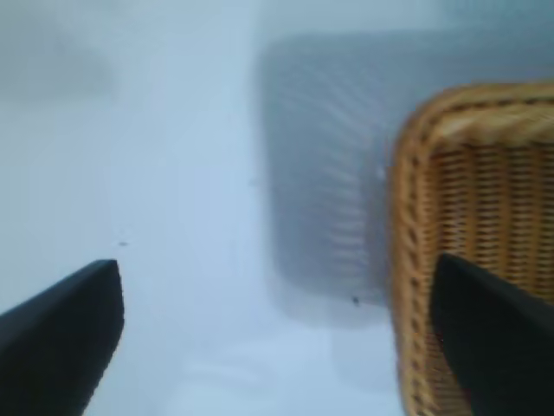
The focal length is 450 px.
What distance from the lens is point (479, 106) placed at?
20.7 cm

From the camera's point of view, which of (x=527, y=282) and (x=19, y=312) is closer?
(x=19, y=312)

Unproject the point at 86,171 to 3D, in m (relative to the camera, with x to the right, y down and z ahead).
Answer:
(-0.126, -0.017, 0.286)

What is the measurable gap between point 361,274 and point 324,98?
12.6 centimetres

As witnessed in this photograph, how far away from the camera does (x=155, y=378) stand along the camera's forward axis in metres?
0.322

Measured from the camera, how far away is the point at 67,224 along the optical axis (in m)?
0.293

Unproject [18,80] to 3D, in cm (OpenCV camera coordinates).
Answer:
(-16.0, -7.1, 27.1)

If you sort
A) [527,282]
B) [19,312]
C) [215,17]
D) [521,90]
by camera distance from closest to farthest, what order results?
[19,312]
[521,90]
[215,17]
[527,282]

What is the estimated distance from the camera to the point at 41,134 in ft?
0.916

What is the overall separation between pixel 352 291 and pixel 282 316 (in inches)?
2.12

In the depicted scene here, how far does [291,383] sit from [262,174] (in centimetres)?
16.0

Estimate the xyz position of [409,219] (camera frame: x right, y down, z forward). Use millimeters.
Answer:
(69, 12, 236)

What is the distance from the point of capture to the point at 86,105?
0.909 feet

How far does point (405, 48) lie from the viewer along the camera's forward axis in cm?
28.4

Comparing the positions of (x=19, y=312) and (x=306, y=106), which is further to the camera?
(x=306, y=106)

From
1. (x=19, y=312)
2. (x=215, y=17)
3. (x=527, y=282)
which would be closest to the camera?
(x=19, y=312)

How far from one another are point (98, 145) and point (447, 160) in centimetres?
22.1

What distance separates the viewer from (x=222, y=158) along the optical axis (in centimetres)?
29.1

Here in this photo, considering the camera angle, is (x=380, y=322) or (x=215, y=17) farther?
(x=380, y=322)

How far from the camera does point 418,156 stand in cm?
22.4

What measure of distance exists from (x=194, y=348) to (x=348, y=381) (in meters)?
0.118

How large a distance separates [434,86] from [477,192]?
7.5 cm

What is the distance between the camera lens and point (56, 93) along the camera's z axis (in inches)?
10.79
